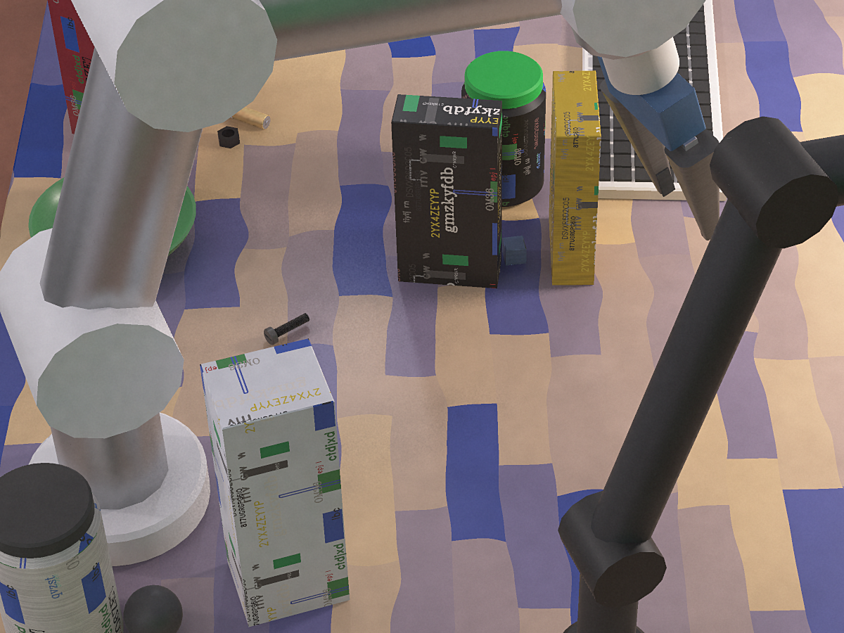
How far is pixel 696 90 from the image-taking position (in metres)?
1.899

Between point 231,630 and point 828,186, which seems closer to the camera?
point 828,186

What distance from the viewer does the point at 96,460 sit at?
1.473 meters

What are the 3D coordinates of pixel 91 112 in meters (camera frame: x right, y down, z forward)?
(-0.216, -0.133, 1.305)

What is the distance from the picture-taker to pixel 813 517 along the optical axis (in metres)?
1.534

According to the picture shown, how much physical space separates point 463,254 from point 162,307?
0.862 ft

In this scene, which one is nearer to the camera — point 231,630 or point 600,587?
point 600,587

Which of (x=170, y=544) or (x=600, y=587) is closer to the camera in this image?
(x=600, y=587)

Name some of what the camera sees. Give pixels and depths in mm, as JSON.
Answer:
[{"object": "ball", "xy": [152, 610], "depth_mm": 1434}, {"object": "bolt", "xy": [284, 328], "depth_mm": 1685}]

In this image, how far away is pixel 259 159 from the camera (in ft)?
6.123

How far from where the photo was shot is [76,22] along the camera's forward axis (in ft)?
5.885

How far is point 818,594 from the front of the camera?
1.480 m

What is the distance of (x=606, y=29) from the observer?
1.358 metres

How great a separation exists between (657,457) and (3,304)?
49.7 centimetres

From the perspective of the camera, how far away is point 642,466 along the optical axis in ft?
4.136

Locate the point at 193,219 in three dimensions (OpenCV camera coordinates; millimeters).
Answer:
(-201, -85, 1756)

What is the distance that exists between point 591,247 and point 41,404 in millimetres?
528

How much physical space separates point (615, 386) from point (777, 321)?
0.525 feet
